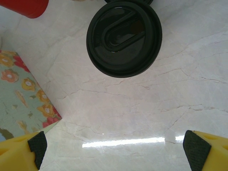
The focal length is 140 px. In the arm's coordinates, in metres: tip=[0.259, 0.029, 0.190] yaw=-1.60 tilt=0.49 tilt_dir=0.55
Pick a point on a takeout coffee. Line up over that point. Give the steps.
Takeout coffee: pixel (124, 37)
Going straight down, the gripper lands at: (141, 99)
Error right in the image ~ -0.006 m
Error up in the image ~ 0.083 m
Image right, in the arm's axes = (cos(yaw), sin(yaw)) = (cos(-1.60), sin(-1.60)) = (-0.029, -1.000)
Image up, in the arm's axes = (-sin(yaw), cos(yaw)) = (1.000, -0.029)
Move = error right * image right + error up * image up = -0.006 * (-0.029, -1.000) + 0.083 * (1.000, -0.029) = (0.083, 0.004) m
Target = tip + move = (0.259, 0.029) + (0.083, 0.004) = (0.342, 0.033) m
Length of the move = sqrt(0.083**2 + 0.004**2) = 0.083 m
Lined up already (within 0.02 m)? 0.083 >= 0.02, so no
